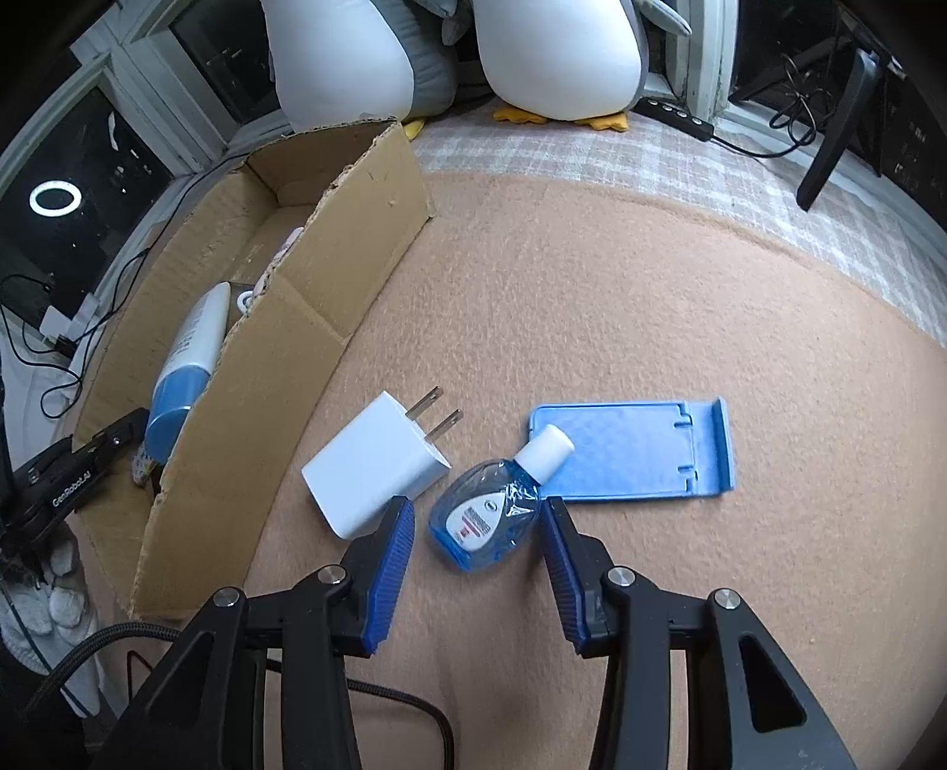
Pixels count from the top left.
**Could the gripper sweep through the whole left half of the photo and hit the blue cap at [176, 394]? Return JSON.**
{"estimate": "yes"}

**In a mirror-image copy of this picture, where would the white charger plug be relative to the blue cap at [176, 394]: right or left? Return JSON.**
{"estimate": "left"}

